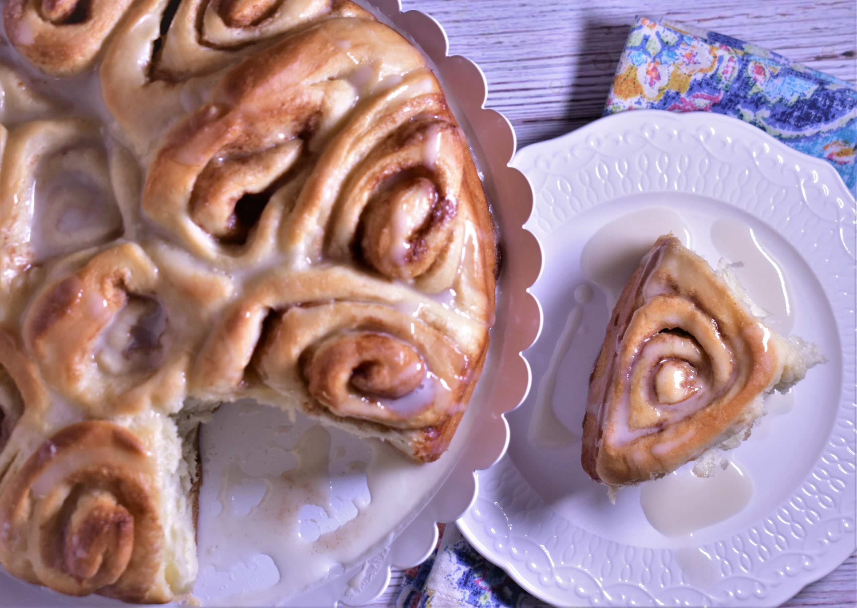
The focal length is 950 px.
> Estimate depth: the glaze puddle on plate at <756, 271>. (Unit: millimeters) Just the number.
430
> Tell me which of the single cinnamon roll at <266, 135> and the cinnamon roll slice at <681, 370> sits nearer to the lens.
single cinnamon roll
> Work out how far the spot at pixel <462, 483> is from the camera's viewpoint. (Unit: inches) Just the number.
14.4
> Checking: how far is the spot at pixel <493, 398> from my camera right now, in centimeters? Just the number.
36.5
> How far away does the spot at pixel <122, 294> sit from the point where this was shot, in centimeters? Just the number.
31.9
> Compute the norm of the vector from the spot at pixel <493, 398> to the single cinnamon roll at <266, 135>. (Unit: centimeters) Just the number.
13.2
